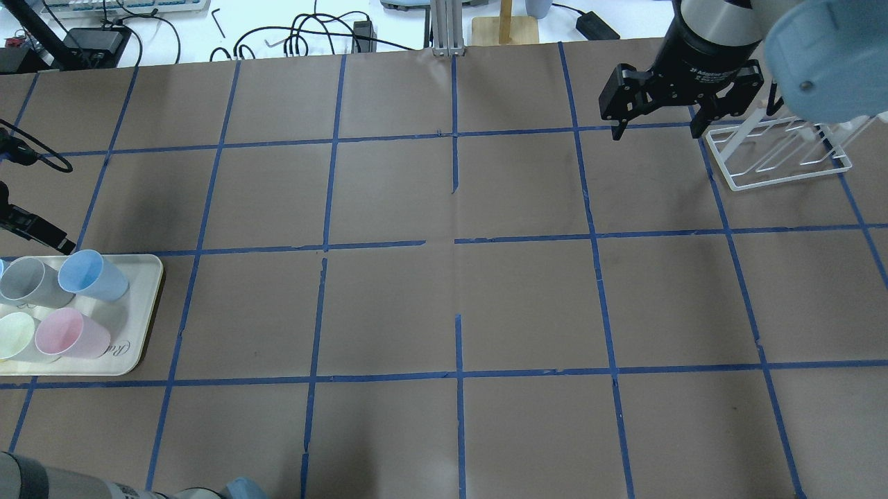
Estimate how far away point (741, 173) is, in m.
0.906
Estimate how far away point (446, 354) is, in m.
0.799
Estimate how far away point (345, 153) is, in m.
0.981
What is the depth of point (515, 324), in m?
0.815
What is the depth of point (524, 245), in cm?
87.1
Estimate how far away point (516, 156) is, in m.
0.951
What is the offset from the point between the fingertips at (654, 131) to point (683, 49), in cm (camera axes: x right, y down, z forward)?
-4.0, -3.4, -15.2
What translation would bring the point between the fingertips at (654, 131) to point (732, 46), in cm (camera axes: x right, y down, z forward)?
-0.9, -2.8, -17.1
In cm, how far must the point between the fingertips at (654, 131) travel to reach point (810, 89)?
30.8
